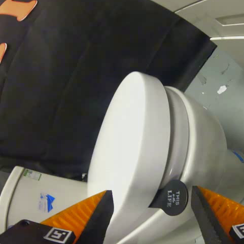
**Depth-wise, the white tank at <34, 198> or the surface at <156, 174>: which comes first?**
the surface at <156, 174>

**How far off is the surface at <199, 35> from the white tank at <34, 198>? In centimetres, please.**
roughly 129.5 cm

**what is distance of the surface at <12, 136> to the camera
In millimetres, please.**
roughly 1069 mm

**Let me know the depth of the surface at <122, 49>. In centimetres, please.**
roughly 89.0 cm

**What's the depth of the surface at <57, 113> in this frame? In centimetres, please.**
roughly 104.2 cm

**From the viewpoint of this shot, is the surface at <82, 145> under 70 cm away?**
no

